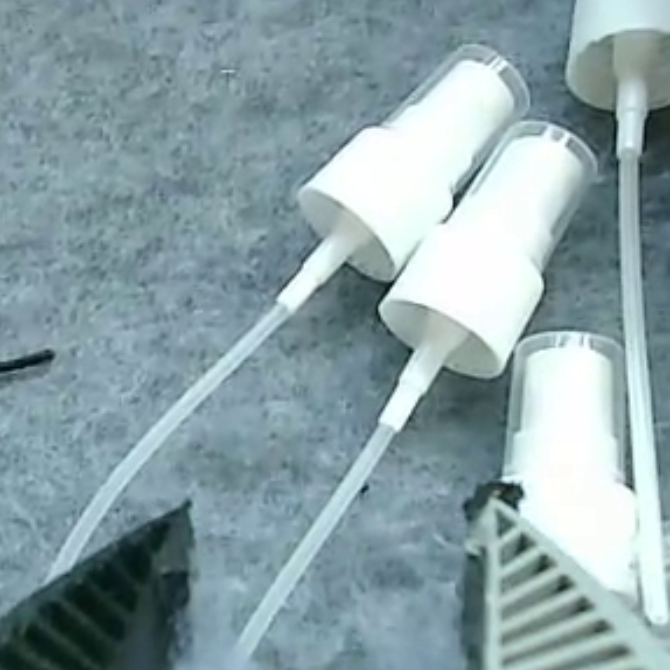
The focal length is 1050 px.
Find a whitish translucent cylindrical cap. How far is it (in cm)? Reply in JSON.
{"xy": [566, 412], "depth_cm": 16.5}
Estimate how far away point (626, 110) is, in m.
0.180
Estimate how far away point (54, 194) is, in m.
0.214
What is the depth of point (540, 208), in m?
0.176
